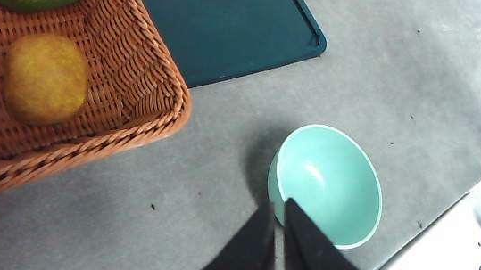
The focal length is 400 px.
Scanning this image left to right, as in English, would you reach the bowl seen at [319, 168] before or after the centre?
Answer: After.
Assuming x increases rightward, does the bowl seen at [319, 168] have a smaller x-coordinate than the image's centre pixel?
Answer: No.
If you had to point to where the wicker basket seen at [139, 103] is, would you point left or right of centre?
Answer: Left.
